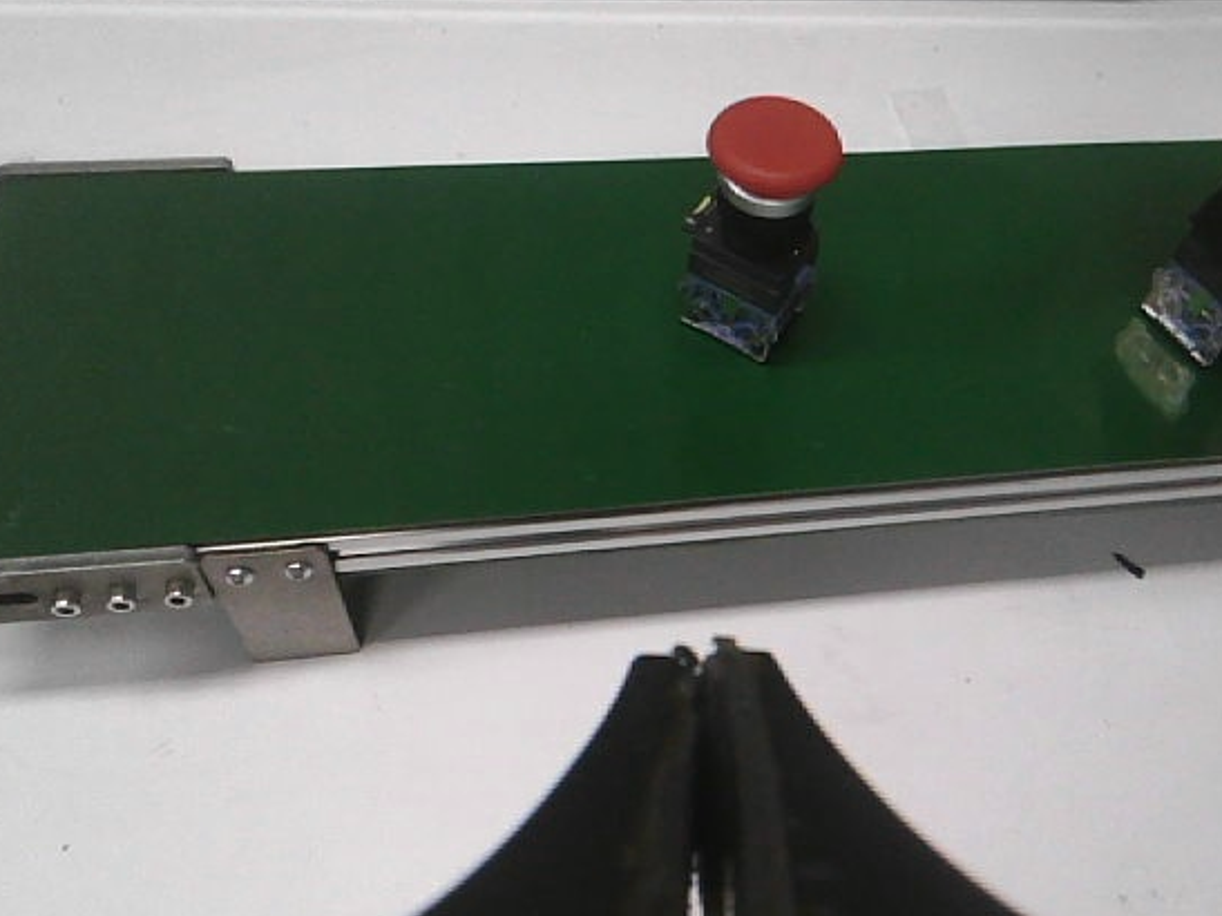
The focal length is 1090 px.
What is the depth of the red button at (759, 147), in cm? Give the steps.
Actual size ≈ 3.6 cm
Edges: (709, 147), (841, 147)
Size in pixels = 841 - 709 = 132 px
Depth = focal length × actual size / size in pixels = 1090 × 3.6 / 132 = 29.7 cm
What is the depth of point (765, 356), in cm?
35.0
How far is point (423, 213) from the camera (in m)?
0.377
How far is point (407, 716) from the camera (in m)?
0.350
